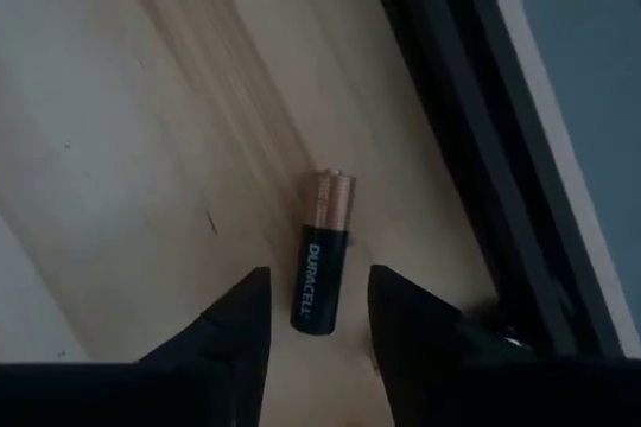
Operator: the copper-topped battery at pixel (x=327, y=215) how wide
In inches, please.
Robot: 0.4 inches
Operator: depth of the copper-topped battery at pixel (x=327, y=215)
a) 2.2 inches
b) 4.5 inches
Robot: b
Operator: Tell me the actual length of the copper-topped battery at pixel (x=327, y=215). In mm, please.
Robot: 18 millimetres
